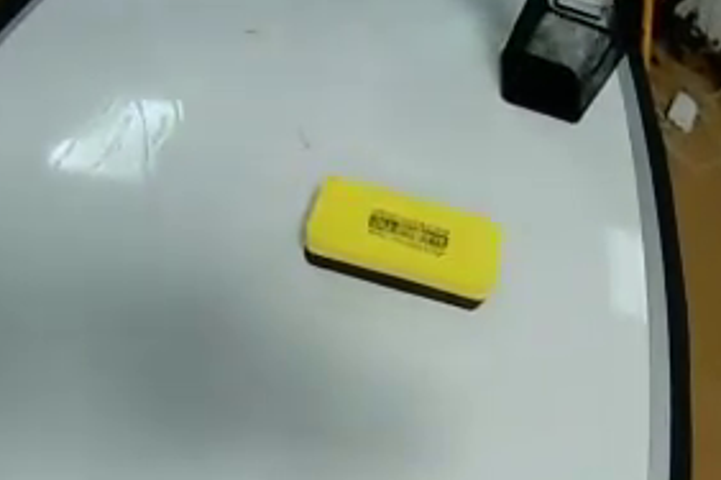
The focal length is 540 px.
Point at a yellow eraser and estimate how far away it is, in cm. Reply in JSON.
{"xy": [387, 238], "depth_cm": 29.5}
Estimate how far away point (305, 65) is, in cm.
37.9
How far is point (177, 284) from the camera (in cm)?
28.8
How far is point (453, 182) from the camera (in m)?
0.354
